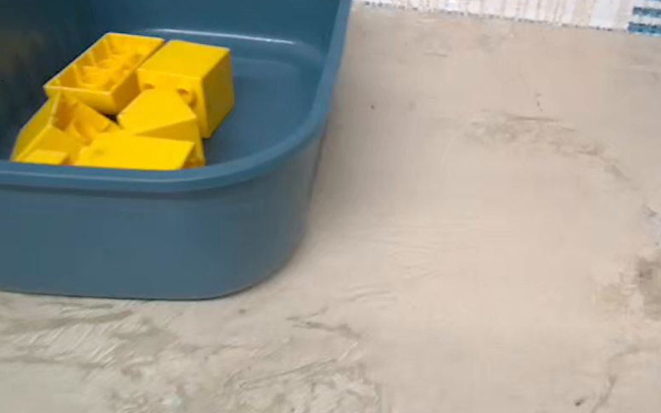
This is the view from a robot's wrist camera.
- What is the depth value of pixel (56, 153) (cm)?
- 25.0 centimetres.
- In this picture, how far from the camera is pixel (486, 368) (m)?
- About 0.208 metres.
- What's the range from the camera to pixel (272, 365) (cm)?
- I'd estimate 21.4 centimetres.
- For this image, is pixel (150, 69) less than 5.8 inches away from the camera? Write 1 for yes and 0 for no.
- 0
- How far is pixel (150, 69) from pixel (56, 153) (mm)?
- Roughly 70 millimetres.
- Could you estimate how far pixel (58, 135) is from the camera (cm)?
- Its depth is about 26.8 centimetres.
